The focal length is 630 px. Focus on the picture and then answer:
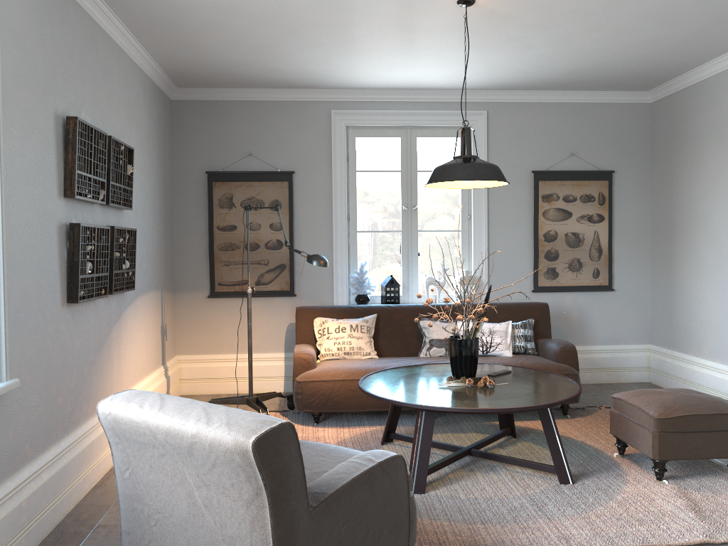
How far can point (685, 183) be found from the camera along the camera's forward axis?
17.8ft

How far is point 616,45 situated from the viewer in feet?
14.9

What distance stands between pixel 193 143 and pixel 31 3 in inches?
110

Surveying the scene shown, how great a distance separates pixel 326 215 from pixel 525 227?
6.11 feet

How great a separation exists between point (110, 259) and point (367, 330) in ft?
6.79

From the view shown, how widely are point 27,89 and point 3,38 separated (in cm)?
26

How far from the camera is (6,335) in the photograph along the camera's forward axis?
253cm

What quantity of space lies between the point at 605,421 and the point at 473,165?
2.30 m

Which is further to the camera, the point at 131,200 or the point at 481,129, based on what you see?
the point at 481,129

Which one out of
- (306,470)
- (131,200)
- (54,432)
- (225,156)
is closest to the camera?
(306,470)

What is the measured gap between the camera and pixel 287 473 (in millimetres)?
1808

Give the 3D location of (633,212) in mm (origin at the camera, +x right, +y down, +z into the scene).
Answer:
(2563, -532, 5988)

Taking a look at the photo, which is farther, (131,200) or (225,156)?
(225,156)

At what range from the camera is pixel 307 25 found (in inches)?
160

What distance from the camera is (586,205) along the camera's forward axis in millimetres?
5911

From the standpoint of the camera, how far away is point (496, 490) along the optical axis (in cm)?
331

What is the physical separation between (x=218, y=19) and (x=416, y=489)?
3.03 meters

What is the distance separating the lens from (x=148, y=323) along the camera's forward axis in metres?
4.82

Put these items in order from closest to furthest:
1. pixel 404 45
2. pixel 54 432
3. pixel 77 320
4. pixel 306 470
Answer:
pixel 306 470 < pixel 54 432 < pixel 77 320 < pixel 404 45

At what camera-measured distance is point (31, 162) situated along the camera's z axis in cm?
286

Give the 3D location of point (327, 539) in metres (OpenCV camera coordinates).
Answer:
(-0.11, 0.84, 1.95)

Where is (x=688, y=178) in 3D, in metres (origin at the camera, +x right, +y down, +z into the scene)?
(2.78, -0.78, 5.40)
